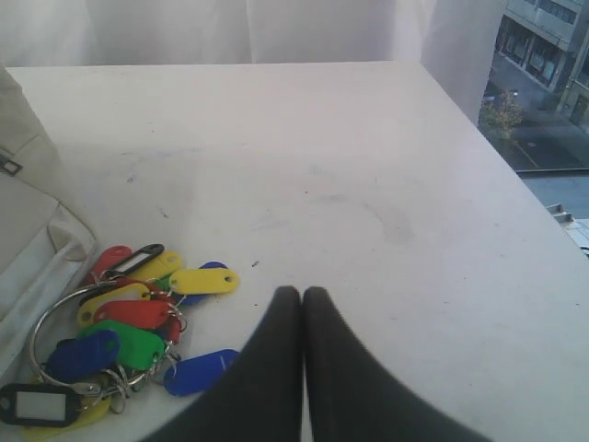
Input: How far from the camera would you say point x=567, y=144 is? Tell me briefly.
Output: Looking through the camera, point x=567, y=144 is about 1.730m away.
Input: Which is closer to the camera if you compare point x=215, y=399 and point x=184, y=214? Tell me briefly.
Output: For point x=215, y=399 versus point x=184, y=214, closer to the camera is point x=215, y=399.
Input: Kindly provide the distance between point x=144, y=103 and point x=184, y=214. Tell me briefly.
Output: As the crow flies, point x=144, y=103 to point x=184, y=214 is 0.248m.
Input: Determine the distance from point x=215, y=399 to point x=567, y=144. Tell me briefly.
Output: The vector from point x=215, y=399 to point x=567, y=144 has a length of 1.977m.
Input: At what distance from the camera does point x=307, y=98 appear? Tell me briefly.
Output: The camera sees point x=307, y=98 at a depth of 0.619m.
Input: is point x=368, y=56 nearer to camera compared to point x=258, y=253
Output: No.
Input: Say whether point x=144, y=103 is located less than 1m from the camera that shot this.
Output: Yes.
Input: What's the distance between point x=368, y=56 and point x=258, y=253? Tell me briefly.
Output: The vector from point x=368, y=56 to point x=258, y=253 has a length of 0.510m.
